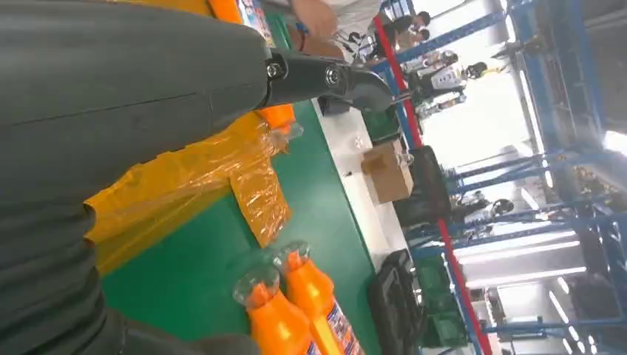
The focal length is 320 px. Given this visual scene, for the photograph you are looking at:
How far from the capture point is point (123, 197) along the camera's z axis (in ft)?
1.00

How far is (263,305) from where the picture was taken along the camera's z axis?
0.39 meters

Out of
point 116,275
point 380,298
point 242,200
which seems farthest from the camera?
point 380,298

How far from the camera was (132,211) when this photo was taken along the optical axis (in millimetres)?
311

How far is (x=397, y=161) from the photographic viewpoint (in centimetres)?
113.3

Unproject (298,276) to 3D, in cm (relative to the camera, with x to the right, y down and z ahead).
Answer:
(-2.9, 14.7, 47.6)

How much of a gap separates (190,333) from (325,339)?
0.21 meters

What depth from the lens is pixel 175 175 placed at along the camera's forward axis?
371 millimetres

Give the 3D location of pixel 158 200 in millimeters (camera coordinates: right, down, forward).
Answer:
(-172, 22, 341)

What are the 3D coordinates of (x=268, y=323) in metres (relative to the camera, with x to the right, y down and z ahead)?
(-0.059, 0.174, 0.381)

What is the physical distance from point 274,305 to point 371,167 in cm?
82.1

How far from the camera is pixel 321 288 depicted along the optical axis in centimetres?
48.3

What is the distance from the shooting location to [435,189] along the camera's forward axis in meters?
1.81

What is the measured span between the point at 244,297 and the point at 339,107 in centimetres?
74.5

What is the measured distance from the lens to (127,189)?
1.017ft

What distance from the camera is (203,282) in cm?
37.1

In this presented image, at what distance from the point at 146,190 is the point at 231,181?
0.458 ft

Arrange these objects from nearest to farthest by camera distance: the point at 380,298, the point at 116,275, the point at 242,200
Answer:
the point at 116,275 → the point at 242,200 → the point at 380,298

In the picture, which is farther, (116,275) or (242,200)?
(242,200)

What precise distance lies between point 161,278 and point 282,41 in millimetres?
666

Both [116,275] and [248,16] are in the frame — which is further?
[248,16]

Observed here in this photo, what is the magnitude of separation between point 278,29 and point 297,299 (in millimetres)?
655
